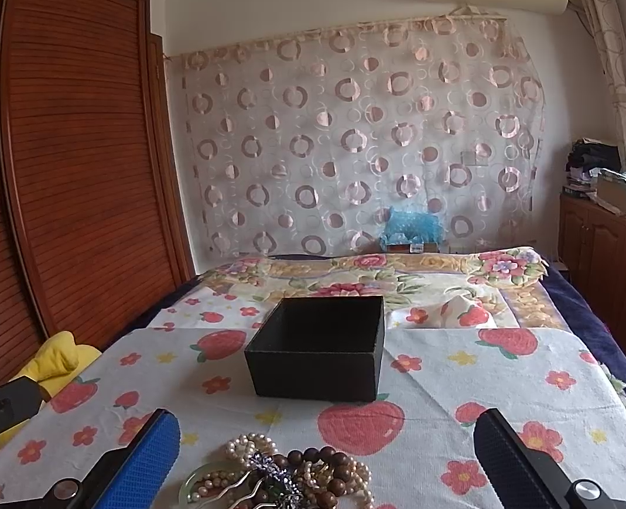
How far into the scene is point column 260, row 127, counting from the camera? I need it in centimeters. 218.4 centimeters.
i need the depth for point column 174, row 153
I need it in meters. Somewhere near 2.337 meters.
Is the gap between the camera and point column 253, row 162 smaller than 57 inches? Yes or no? no
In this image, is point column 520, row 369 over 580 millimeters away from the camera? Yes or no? no
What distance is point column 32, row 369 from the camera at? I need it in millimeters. 537 millimeters.
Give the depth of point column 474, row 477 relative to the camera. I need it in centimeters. Roughly 21.4 centimeters from the viewpoint.
